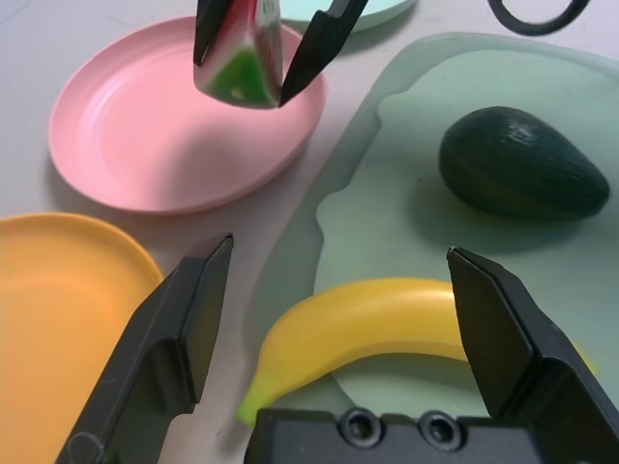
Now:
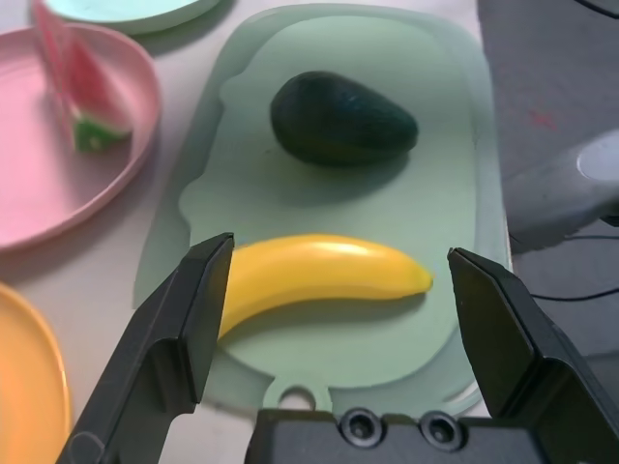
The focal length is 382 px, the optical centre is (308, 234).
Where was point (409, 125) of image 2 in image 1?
[601, 189]
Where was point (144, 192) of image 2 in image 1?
[284, 193]
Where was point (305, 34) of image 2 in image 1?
[481, 64]
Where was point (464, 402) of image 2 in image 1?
out of view
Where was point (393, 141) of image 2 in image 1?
[579, 203]
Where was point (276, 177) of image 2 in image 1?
[423, 209]
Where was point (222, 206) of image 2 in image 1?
[361, 226]
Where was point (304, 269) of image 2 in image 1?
[451, 324]
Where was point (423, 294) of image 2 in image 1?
hidden
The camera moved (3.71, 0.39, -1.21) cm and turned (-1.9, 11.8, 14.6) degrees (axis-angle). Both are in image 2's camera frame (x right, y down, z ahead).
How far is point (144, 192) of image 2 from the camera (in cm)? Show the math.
In image 1: (284, 193)
Lens distortion: small
Corrected for the turn = (284, 193) rotated by (1.9, -11.8, -14.6) degrees = (192, 196)
Disparity in x = 192 − 144 = 48 px
Pixels from centre = 192 − 308 = -116 px
Depth = (focal length × move right − pixels from centre × move ahead) / disparity = (382 × 3.71 − (-116) × (-1.21)) / 48 = (1417.22 − 140.36) / 48 = 1276.86 / 48 = 26.6 cm
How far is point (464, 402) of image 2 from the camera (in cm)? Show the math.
In image 1: out of view, so can't triangulate
Depth ≈ 18.9 cm
